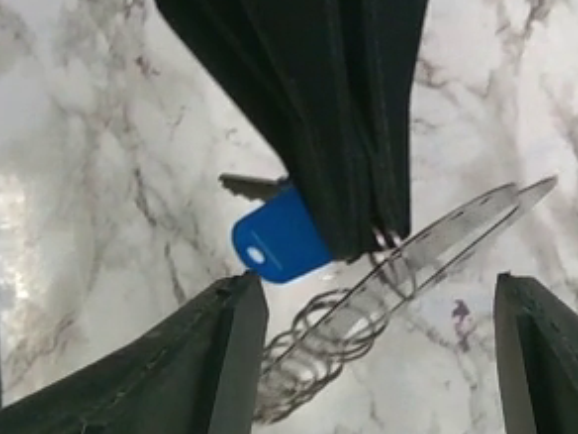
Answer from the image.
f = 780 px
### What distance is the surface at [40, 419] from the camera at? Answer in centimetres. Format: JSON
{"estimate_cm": 8.6}

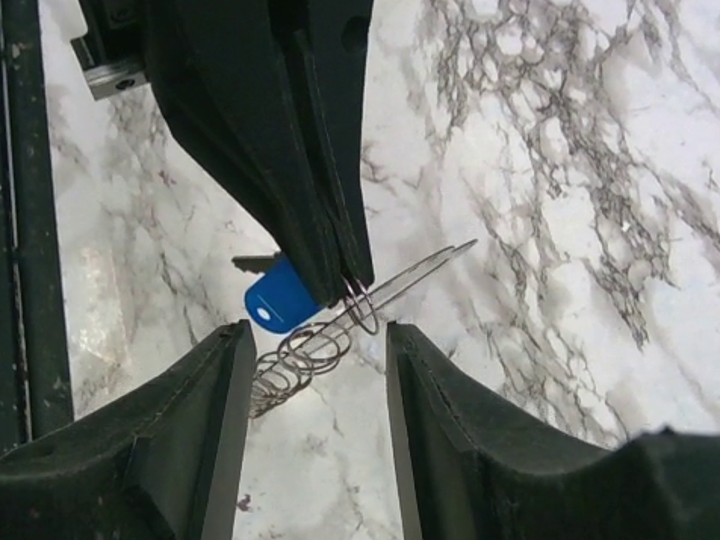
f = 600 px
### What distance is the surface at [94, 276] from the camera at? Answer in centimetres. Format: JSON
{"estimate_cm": 38.3}

